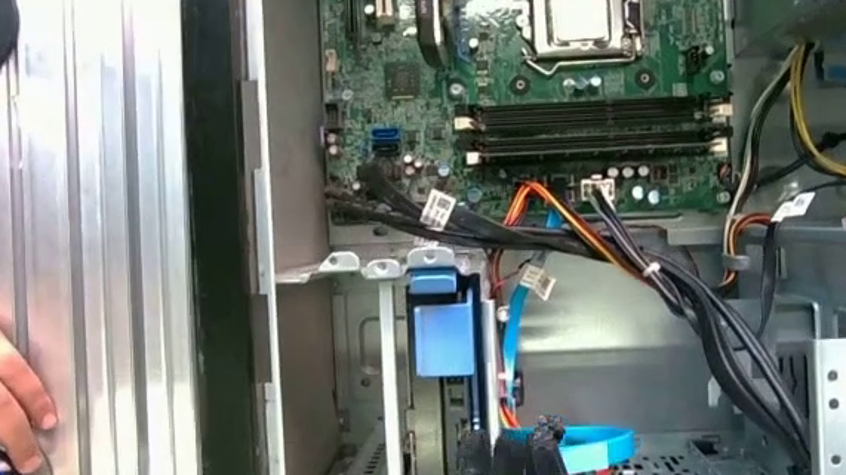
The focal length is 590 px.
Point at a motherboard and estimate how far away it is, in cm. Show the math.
Location: (522, 17)
Opposite edges: (322, 41), (725, 41)
Span in pixels = 725 - 322 = 403 px
Physical span ≈ 24.4 cm
Distance = focal length · physical span / span in pixels = 590 · 24.4 / 403 = 35.7 cm
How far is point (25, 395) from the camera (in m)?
0.367
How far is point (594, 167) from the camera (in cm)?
34.9
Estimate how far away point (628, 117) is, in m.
0.346
